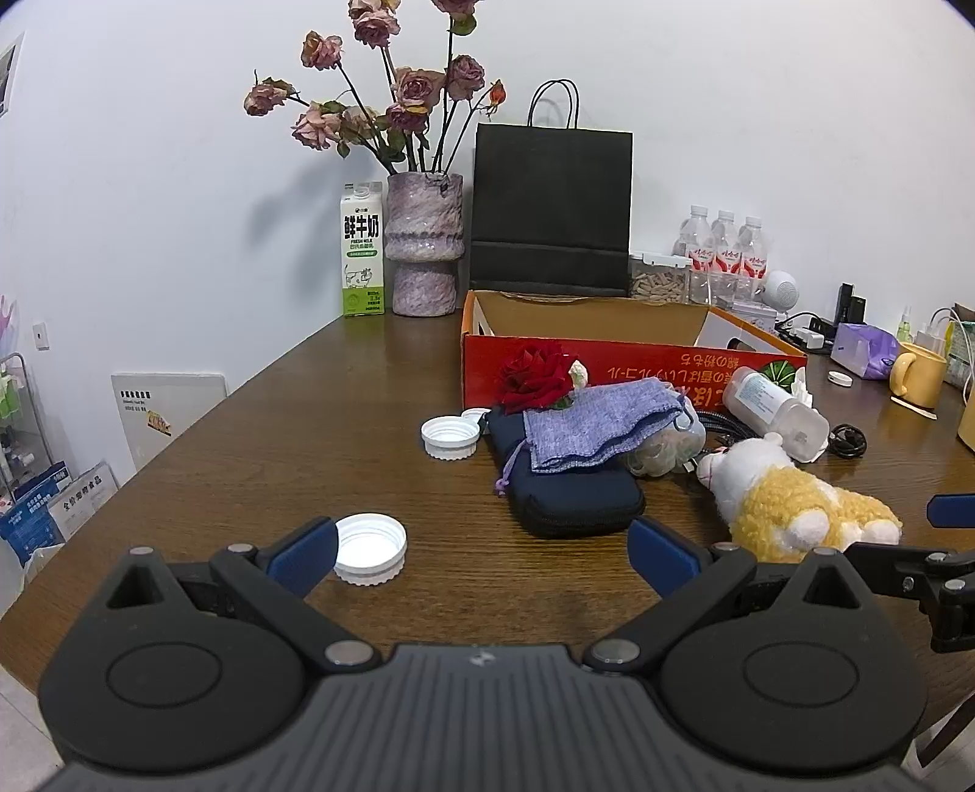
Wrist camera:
Sweeping your eyes left to right across the picture, which one do you see second, the purple pouch or the red rose @ <533, 381>?
Answer: the purple pouch
If the purple pouch were dragged vertically to the bottom of the photo, would the bottom-left quarter contain it?
Answer: no
